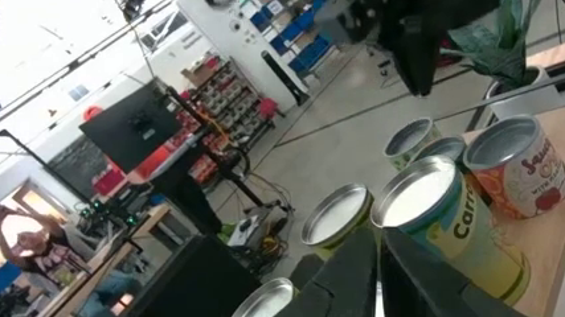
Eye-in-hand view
[request] How far back from the lens is point <266, 147>?
[reply] 5.3 m
[request] Tell me the distance from the viewpoint to point <286, 8>.
[reply] 5.3 m
[request] What's the camera's distance to point <183, 188>?
[reply] 3.0 m
[request] How far back from the lens is point <95, 38>?
[reply] 4.1 m
